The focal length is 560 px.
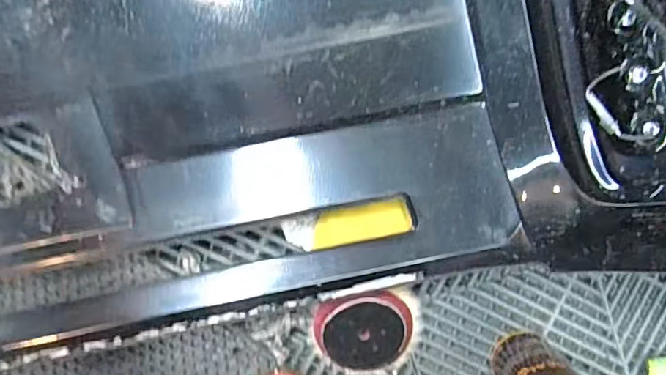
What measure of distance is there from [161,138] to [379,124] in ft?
0.605

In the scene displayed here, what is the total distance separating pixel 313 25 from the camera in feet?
1.588

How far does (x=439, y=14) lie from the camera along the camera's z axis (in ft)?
1.539

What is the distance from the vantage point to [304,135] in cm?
51.1

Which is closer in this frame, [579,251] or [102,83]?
[579,251]

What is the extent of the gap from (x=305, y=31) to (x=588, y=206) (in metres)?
0.288

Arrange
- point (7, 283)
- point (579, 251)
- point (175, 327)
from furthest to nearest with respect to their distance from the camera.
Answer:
point (7, 283) > point (175, 327) > point (579, 251)

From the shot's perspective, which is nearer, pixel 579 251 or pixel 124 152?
pixel 579 251

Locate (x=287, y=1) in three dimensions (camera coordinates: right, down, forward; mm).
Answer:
(-32, -149, 481)

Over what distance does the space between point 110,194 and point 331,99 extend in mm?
208

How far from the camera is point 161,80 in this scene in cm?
50.9

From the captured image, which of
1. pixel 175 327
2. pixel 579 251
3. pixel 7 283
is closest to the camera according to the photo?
pixel 579 251

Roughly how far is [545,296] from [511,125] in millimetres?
171

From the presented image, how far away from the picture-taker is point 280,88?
50.1cm

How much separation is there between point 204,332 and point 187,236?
0.087 meters

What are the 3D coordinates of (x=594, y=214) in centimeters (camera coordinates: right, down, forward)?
(23.3, 2.3, 46.8)

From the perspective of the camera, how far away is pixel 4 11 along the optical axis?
50.0 centimetres

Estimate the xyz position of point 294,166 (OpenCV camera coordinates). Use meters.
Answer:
(-0.030, -0.018, 0.520)

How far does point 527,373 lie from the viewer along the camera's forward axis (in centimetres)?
41.2

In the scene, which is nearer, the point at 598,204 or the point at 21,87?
the point at 598,204

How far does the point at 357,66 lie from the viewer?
49.0 cm

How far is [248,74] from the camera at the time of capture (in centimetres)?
50.1

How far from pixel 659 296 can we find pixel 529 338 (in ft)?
0.465
